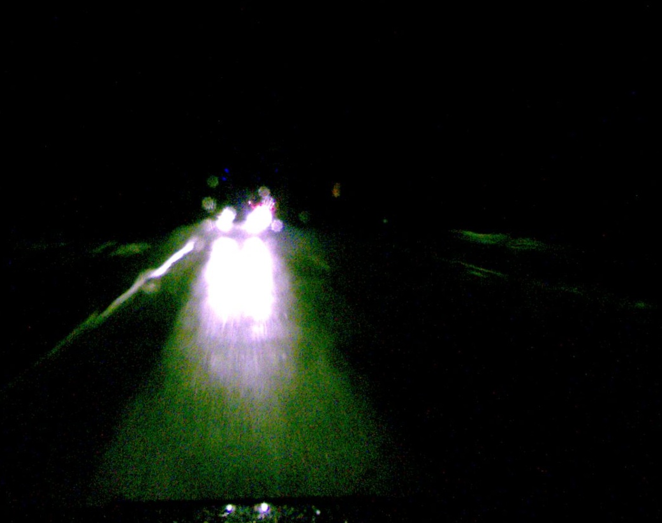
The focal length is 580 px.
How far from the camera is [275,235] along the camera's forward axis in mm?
26275

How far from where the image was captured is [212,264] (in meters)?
15.5

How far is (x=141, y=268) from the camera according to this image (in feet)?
43.8

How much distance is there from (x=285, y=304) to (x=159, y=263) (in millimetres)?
6140

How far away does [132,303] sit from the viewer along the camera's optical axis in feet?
31.0

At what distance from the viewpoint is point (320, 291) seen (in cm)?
1058

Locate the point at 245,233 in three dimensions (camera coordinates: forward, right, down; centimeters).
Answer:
(2769, -408, -134)

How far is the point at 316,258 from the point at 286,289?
5446mm

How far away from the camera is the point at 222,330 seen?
293 inches

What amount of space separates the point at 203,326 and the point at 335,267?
266 inches

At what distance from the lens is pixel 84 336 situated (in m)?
6.77

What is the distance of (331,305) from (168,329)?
8.84 feet

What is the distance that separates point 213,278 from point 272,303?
358 centimetres

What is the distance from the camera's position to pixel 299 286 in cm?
1129

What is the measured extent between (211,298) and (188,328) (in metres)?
2.35

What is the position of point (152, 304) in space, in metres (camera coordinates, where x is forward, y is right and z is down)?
(9.39, -2.94, 0.73)

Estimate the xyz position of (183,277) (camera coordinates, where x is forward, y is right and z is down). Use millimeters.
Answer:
(12969, -3337, 375)

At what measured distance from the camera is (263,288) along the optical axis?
11056mm
